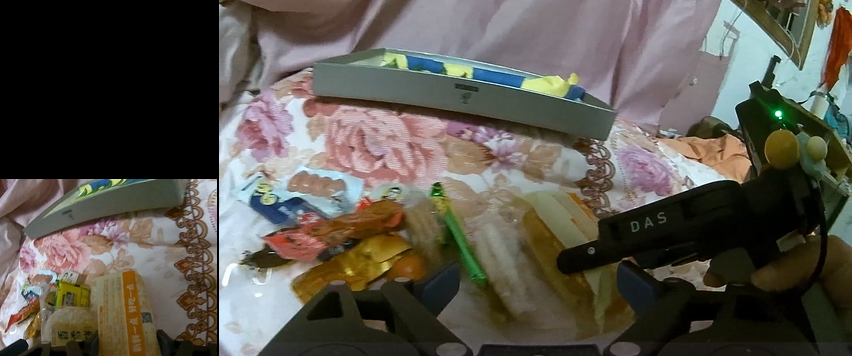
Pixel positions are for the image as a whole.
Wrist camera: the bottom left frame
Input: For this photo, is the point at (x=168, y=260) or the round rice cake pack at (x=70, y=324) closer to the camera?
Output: the round rice cake pack at (x=70, y=324)
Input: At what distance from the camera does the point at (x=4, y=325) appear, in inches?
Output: 12.4 inches
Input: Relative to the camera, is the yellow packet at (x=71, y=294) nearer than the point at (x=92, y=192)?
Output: yes
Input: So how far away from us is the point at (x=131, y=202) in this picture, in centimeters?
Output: 17.1 centimeters
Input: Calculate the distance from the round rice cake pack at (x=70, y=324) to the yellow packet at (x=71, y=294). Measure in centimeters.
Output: 6.3 centimeters
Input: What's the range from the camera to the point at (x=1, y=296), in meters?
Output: 0.405 meters
